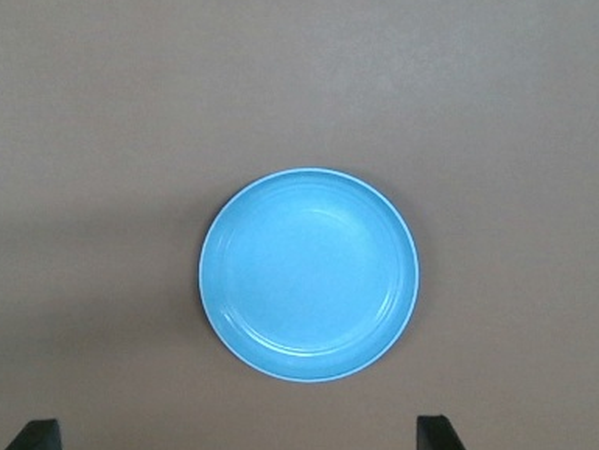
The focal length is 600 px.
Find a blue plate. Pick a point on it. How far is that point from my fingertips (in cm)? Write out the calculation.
Where the fingertips would meet: at (240, 425), depth ≈ 16.4 cm
Blue plate: at (310, 262), depth ≈ 56.0 cm
Forward = object depth - fingertip depth = 56.0 - 16.4 = 39.6 cm
Right of the fingertips ≈ 3.9 cm
Down from the fingertips ≈ -0.8 cm
Distance = √(forward² + right² + down²) = √(39.6² + 3.9² + (-0.8)²) = 39.8 cm
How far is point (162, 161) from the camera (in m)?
0.556
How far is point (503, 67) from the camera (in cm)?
53.8
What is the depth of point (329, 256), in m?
0.558
